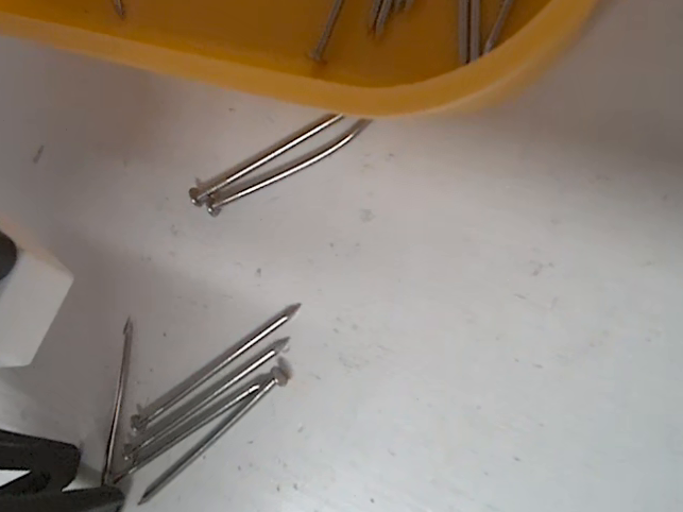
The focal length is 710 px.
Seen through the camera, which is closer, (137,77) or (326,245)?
(326,245)

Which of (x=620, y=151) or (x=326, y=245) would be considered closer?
(x=620, y=151)

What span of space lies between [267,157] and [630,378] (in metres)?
0.122

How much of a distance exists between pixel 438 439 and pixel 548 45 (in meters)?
0.114

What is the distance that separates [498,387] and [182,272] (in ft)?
0.361

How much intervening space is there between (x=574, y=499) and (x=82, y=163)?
0.640 ft

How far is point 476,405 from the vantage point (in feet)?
0.696

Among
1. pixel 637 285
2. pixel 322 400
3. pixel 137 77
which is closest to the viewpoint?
pixel 637 285

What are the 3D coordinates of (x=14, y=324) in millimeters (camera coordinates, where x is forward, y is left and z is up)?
(153, 74, -14)

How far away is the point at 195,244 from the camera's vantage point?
0.799 feet

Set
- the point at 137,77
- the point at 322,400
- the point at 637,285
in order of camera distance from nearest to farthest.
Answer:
the point at 637,285 < the point at 322,400 < the point at 137,77

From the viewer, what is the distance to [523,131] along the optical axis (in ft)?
0.685

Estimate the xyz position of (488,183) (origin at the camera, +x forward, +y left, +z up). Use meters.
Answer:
(0.212, -0.041, 0.019)

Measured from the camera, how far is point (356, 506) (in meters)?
0.224

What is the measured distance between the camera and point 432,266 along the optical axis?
0.712 feet

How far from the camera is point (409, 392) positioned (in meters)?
0.218

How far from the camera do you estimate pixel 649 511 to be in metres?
0.197

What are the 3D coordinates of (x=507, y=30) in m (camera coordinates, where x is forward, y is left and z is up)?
(0.208, -0.045, 0.059)

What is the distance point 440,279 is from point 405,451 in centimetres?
5.0

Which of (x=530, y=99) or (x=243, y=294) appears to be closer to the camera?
(x=530, y=99)

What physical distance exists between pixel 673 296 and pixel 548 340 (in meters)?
0.032

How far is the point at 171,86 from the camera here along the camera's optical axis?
0.247 metres

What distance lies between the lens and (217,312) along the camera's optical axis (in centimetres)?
24.0
